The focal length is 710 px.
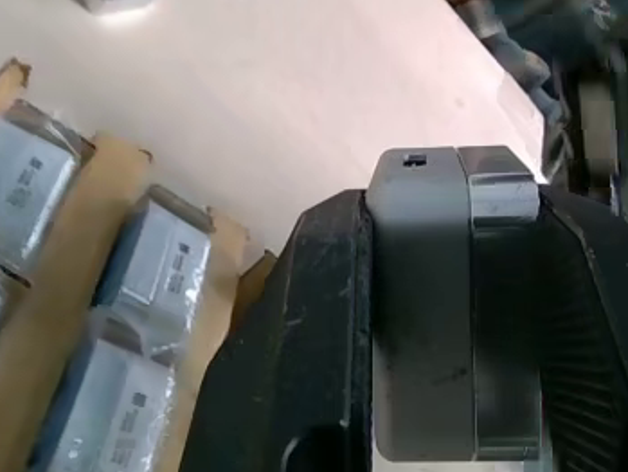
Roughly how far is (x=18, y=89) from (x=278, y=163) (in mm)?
150

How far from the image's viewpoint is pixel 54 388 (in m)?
0.180

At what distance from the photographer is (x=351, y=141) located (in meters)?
0.410

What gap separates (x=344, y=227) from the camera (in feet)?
0.284

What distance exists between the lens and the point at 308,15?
0.454 metres

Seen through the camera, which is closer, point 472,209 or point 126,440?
point 472,209

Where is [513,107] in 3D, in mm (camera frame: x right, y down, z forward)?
(194, -125, 670)

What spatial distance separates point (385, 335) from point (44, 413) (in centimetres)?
11.3

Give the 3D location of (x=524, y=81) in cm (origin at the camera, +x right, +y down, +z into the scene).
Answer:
(22.3, -16.3, 72.6)

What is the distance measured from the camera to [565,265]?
0.077m

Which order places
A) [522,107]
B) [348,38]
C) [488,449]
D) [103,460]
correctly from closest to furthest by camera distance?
[488,449]
[103,460]
[348,38]
[522,107]

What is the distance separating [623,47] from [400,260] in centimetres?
8.5

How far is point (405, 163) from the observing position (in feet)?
0.335

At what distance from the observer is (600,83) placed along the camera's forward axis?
0.145 meters

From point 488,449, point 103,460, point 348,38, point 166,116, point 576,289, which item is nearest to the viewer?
point 576,289

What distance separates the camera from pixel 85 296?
0.646 feet

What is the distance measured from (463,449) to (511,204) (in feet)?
0.108

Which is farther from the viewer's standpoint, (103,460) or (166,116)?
(166,116)

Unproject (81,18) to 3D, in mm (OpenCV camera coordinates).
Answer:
(-101, -94, 308)

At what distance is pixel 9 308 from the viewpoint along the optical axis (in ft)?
0.582

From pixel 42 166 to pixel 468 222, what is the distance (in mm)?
145

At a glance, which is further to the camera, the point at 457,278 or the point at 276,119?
the point at 276,119

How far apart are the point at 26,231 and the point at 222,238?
0.235 ft
